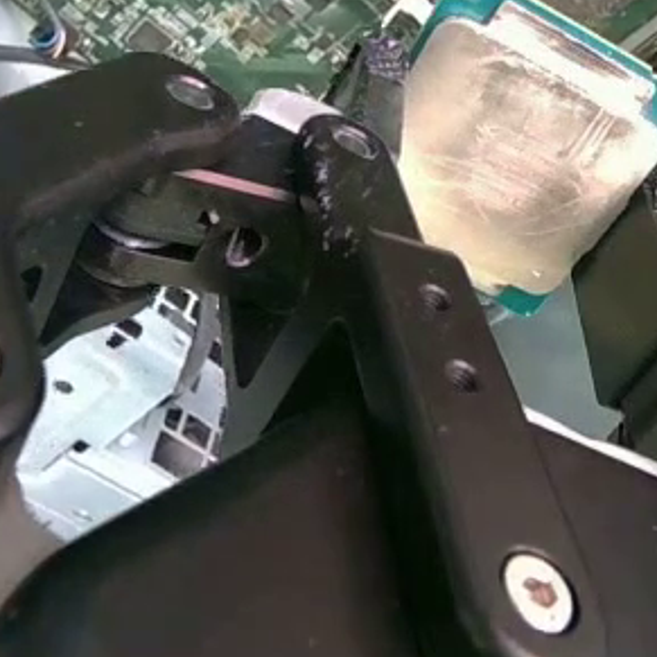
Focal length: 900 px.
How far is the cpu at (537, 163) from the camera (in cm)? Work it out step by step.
Physical span ≈ 4.1 cm
Opposite edges: (405, 85), (620, 213)
Span in the image = √((620 − 405)² + (213 − 85)²) = 250 px
Depth = focal length × physical span ÷ span in the image = 900 × 4.1 ÷ 250 = 14.8 cm
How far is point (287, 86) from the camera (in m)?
0.305
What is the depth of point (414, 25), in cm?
29.0
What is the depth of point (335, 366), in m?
0.090
